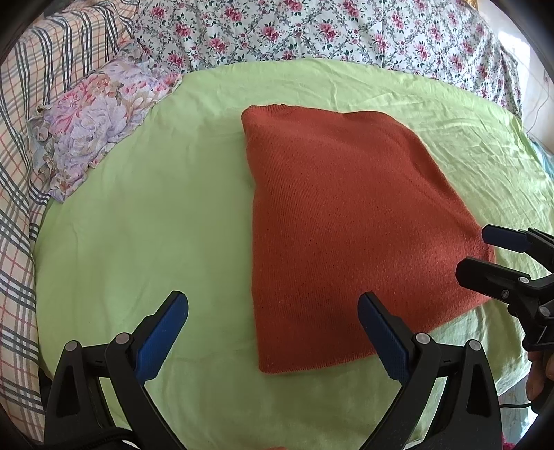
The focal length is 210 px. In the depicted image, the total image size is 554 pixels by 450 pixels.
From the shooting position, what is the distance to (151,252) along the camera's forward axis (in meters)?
0.22

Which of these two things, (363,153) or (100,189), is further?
(100,189)

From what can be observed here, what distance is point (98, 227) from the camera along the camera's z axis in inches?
10.39

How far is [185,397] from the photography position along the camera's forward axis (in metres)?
0.13

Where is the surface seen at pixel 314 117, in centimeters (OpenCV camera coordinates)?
(5.9, -17.0, 27.7)

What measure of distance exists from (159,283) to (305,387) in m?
0.17

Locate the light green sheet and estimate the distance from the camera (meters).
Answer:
(155, 225), 0.239 meters

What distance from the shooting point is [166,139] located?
34.0 centimetres

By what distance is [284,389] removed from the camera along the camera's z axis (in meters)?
0.13

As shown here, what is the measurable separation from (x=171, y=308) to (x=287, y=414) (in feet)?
0.39

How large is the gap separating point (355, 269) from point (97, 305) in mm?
278

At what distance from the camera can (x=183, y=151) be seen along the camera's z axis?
31.4 cm

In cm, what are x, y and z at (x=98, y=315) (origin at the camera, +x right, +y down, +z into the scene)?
(-20.2, 9.4, 17.2)

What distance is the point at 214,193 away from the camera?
25.5cm

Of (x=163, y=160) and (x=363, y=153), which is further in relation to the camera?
(x=163, y=160)

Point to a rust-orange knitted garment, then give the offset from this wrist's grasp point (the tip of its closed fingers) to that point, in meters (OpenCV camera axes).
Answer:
(350, 225), offset (0.063, -0.042, 0.038)

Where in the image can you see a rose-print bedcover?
(311, 31)

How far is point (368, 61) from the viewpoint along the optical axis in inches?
16.20

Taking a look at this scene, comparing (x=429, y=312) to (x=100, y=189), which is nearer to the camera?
(x=429, y=312)

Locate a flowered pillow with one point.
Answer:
(100, 117)

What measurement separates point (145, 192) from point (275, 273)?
0.25 m
